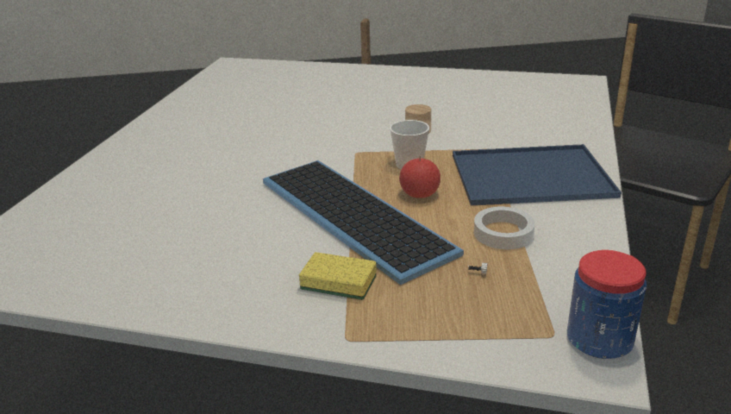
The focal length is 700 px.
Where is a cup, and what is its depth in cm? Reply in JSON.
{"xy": [409, 142], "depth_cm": 136.4}
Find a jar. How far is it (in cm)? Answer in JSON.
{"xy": [606, 304], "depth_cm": 86.3}
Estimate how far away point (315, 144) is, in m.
1.535
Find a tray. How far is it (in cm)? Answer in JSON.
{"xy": [533, 175], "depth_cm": 136.2}
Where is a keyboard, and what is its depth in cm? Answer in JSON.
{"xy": [364, 222], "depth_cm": 120.0}
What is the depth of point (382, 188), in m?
1.342
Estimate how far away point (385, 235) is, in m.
1.159
